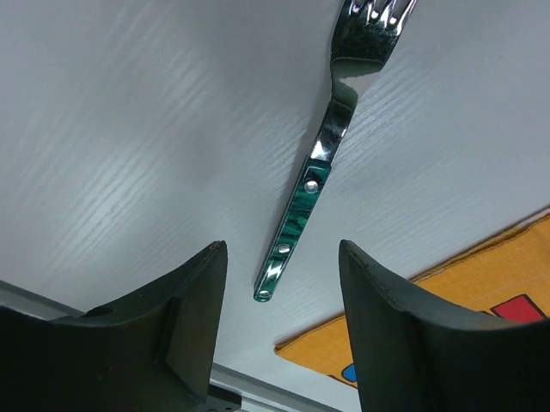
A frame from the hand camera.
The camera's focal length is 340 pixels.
Guess how far pixel column 259, row 113 is from the lens. (in inches) Digits only.
Answer:
5.5
Tell me the distance from the camera to pixel column 190, row 274. (in inches) Digits only.
Answer:
4.1
Find the distance between pixel column 298, row 136 and the camera. (in inches) Digits only.
Answer:
5.8
Checking: how far is pixel column 103, row 194 from my camera right now? (in inches) Digits only.
Answer:
6.6
Looking at this photo, what's the depth of pixel column 534, row 149? (in inches) Digits only.
Answer:
6.0
